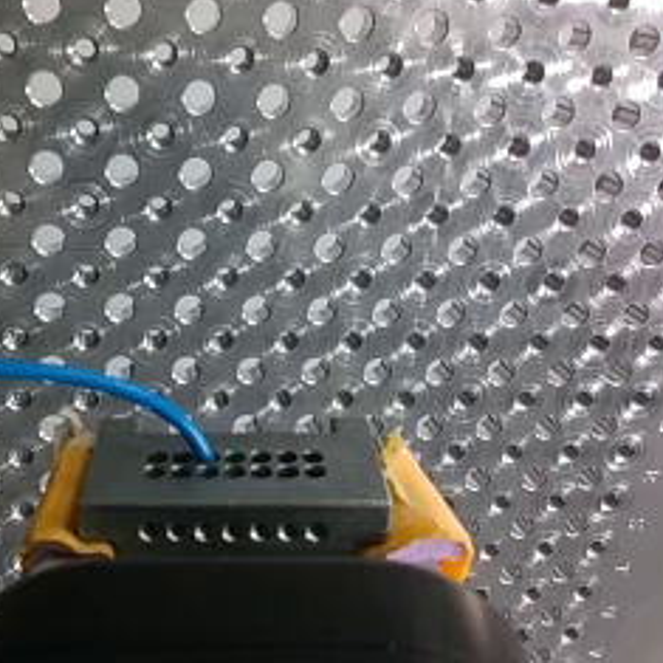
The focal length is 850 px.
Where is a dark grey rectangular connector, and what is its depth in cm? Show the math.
Location: (289, 495)
Opposite edges: (86, 488), (385, 488)
Size in the image = 385 - 86 = 299 px
Actual size ≈ 4.0 cm
Distance from the camera = focal length · actual size / size in the image = 850 · 4.0 / 299 = 11.4 cm
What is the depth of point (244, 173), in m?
0.234
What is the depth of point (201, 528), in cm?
11.4
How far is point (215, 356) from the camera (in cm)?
25.7
